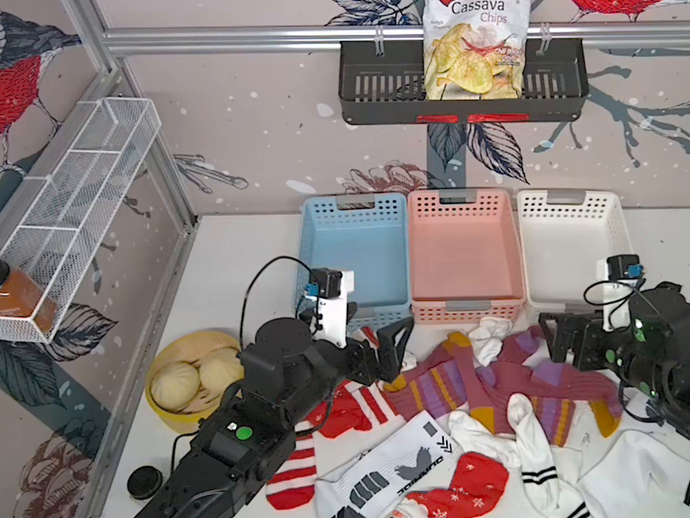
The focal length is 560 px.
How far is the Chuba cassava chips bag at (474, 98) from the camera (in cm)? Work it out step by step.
Opposite edges: (425, 97), (522, 98)
Actual span ≈ 15.6 cm
Span in pixels = √((522 - 425)² + (98 - 97)²) = 97 px
Distance = focal length × actual span / span in pixels = 560 × 15.6 / 97 = 90.1 cm
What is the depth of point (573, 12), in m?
0.96
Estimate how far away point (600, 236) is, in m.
1.19
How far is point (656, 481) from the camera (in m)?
0.84
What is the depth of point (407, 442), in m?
0.89
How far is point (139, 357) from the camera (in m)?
1.07
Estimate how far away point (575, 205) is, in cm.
118.7
